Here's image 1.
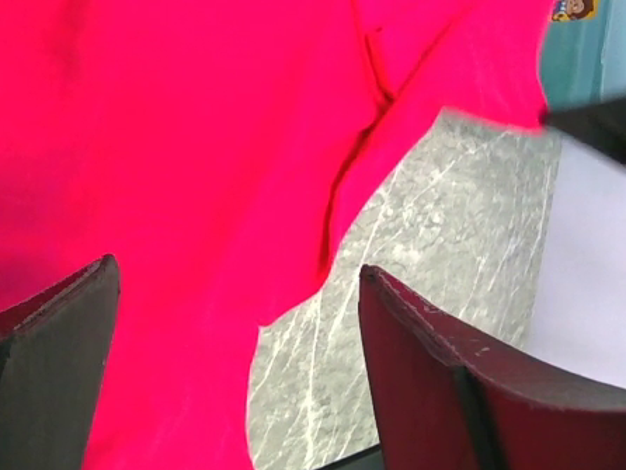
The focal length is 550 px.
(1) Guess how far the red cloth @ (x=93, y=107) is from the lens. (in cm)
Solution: 23.1 centimetres
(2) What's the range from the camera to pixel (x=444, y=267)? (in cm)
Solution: 55.3 centimetres
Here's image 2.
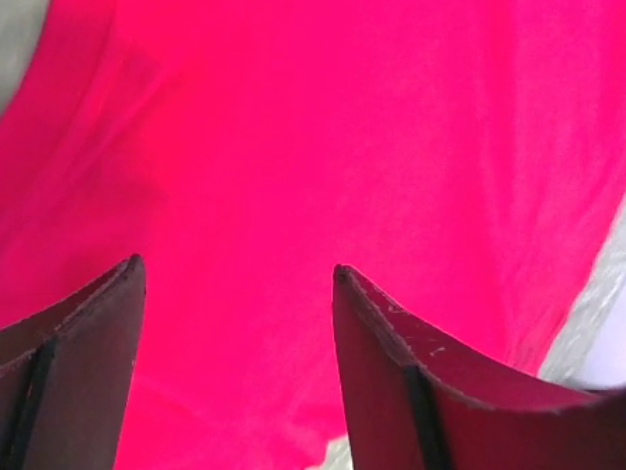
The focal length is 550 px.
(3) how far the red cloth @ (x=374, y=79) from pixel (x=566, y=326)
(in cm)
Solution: 53.4 centimetres
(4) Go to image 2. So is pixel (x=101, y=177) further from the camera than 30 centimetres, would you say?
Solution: no
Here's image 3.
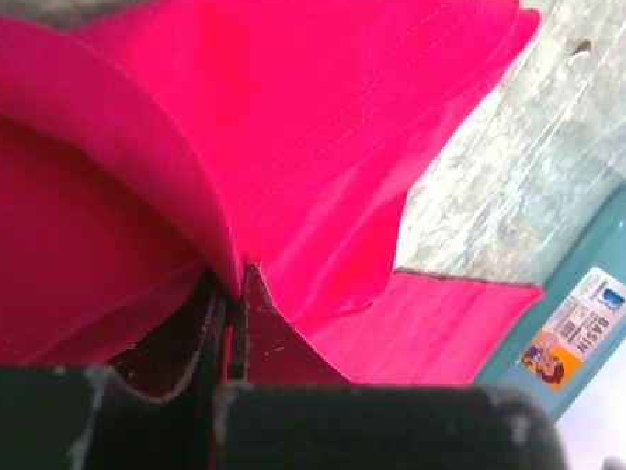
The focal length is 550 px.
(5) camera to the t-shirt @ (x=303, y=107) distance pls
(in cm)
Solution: 13.4 centimetres
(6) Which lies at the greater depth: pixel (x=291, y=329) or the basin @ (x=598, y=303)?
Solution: the basin @ (x=598, y=303)
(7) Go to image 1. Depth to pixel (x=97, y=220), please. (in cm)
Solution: 24.3 centimetres
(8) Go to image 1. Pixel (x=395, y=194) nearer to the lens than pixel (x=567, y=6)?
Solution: yes
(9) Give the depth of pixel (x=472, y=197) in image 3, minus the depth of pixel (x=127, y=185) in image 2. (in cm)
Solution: 7.1 centimetres
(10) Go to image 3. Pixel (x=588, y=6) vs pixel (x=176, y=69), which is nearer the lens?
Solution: pixel (x=176, y=69)
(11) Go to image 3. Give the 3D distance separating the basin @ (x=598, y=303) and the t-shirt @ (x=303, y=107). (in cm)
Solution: 52.5 centimetres
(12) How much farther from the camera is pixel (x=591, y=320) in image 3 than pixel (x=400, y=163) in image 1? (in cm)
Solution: 11.5 centimetres
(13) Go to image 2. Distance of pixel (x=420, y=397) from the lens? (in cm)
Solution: 7.3 centimetres
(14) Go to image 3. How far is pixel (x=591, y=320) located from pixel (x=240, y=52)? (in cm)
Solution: 55.4 centimetres
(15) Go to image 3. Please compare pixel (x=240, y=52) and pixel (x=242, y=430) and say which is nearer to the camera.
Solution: pixel (x=242, y=430)
